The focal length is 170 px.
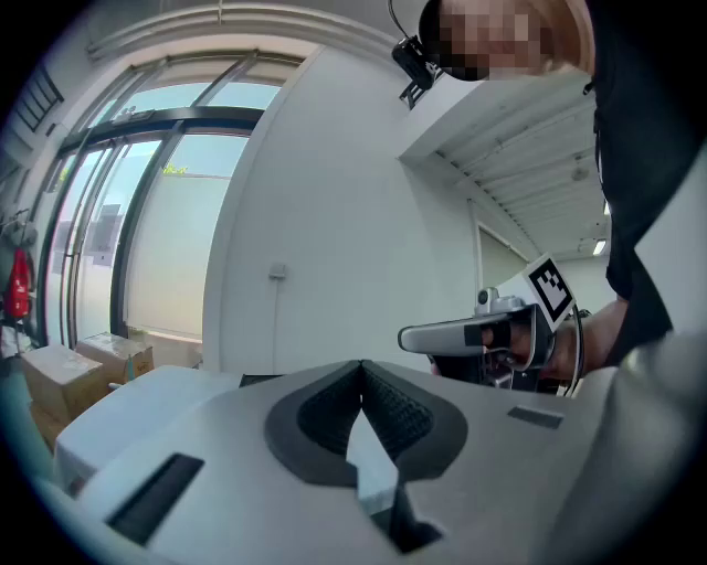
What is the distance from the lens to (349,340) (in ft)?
3.274

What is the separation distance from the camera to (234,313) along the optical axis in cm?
75.6

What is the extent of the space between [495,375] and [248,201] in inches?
46.55

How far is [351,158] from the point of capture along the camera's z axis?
1120mm

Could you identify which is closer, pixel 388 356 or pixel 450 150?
pixel 388 356

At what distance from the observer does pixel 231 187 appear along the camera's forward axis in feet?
2.514

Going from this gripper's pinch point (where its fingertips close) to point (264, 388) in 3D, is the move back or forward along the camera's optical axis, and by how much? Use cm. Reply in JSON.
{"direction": "back", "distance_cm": 4.9}

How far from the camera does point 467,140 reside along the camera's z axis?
1.179 meters

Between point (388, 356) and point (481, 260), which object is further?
point (481, 260)

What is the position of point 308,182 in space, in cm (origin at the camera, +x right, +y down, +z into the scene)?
(-30.6, -63.8, 97.1)

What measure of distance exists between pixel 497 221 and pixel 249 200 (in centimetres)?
312.2

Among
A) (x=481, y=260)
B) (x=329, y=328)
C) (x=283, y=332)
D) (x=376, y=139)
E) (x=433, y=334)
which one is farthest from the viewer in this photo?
(x=481, y=260)

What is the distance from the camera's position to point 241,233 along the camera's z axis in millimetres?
797

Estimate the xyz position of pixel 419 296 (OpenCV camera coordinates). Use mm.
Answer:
(495, 123, 1256)

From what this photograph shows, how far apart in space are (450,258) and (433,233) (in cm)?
30.5

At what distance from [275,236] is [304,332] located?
567mm

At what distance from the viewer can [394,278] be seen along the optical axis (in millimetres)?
1172

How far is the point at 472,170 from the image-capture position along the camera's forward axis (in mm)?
1538

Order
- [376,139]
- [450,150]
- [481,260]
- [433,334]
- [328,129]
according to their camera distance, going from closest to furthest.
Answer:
[433,334]
[328,129]
[376,139]
[450,150]
[481,260]

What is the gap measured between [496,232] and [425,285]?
2229 millimetres

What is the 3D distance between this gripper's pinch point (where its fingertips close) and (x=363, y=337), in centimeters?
98.0

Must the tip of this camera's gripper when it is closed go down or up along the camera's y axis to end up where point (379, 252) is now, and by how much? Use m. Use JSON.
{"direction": "up", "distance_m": 0.251}

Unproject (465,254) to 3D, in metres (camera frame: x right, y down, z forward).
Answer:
(1.177, -0.283, 1.596)

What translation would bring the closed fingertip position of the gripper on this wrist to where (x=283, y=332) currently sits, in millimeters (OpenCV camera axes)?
(-406, 233, 740)

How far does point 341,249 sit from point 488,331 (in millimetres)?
953

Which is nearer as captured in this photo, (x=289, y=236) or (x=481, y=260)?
(x=289, y=236)

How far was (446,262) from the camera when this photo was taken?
1439 mm
